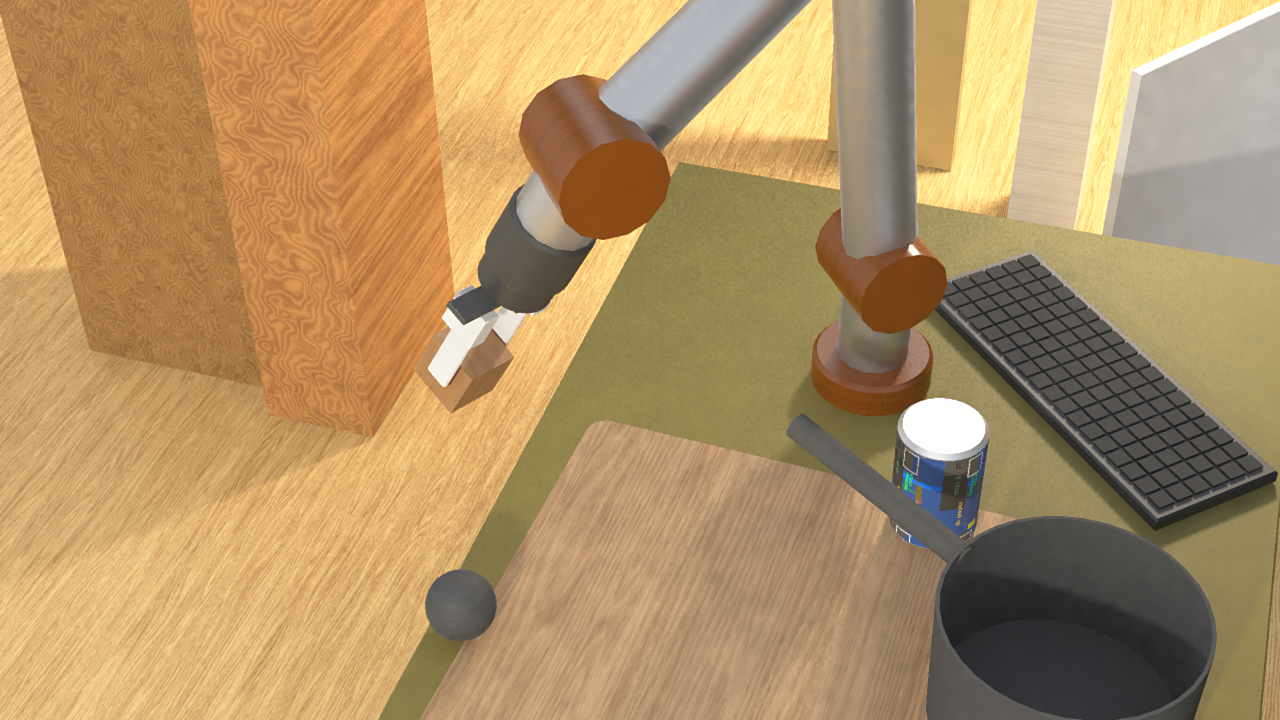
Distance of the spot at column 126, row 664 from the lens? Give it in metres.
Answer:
2.41 m
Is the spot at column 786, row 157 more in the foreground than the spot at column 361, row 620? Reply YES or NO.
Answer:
NO
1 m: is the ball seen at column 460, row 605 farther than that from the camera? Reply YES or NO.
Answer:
YES
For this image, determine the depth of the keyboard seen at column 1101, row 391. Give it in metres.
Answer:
1.69 m
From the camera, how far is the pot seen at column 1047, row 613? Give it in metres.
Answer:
1.49 m
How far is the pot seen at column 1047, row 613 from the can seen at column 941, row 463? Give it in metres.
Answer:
0.15 m
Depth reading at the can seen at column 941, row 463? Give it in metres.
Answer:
1.49 m
